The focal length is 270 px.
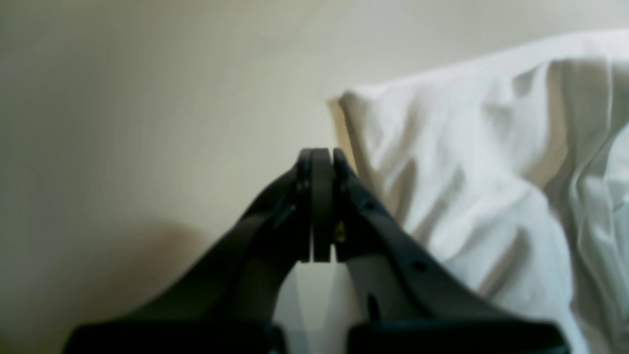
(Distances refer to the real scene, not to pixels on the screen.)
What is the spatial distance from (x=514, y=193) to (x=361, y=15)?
19.0 centimetres

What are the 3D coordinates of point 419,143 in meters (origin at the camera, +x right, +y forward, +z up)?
(0.076, 0.203, 0.027)

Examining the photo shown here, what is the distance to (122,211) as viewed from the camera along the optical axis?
18.8 centimetres

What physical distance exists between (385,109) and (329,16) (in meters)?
0.09

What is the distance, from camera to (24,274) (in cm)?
17.4

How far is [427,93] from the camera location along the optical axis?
0.22 m

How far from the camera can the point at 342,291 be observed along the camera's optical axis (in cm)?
19.9

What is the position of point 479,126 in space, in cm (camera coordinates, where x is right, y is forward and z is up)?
(12.9, 21.5, 4.3)

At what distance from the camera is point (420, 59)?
22.3cm

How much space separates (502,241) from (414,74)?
0.478 feet

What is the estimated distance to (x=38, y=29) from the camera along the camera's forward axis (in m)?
0.20

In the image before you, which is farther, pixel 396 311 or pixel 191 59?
pixel 191 59

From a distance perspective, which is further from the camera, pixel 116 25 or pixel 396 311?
pixel 116 25

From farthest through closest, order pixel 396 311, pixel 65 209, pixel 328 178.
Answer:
pixel 65 209, pixel 328 178, pixel 396 311

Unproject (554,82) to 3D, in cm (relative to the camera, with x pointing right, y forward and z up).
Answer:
(20.6, 23.1, 8.5)

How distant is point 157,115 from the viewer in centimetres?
20.0

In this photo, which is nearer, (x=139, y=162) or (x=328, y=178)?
(x=328, y=178)

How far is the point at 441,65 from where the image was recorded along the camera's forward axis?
8.82 inches

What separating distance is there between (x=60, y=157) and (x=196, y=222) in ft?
0.36

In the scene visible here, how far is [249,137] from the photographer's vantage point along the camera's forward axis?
0.20 metres

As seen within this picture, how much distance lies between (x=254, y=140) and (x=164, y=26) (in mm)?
121

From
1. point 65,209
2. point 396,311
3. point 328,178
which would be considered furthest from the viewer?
point 65,209

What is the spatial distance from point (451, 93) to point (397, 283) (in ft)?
0.67
